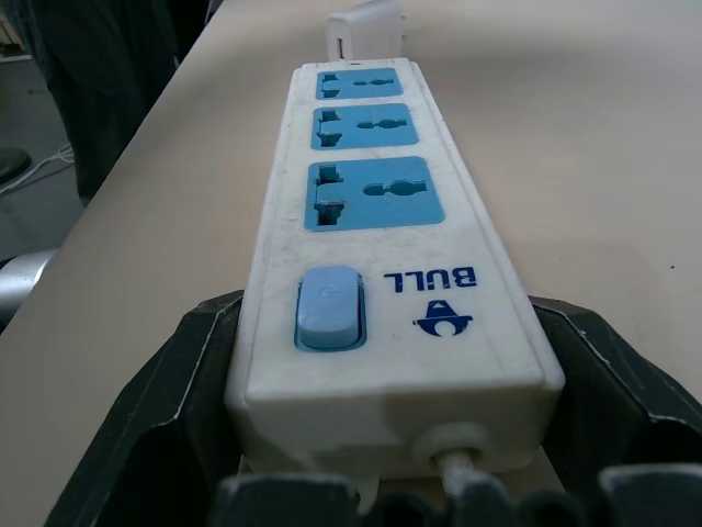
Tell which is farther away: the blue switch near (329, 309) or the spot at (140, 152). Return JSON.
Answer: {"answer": "spot at (140, 152)"}
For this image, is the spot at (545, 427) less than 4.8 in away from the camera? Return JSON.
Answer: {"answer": true}
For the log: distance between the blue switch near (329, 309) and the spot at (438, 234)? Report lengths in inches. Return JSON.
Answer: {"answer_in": 1.3}
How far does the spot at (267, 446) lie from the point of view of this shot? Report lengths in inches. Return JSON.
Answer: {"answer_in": 2.8}
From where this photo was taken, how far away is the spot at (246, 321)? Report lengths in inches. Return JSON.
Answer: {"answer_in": 3.0}
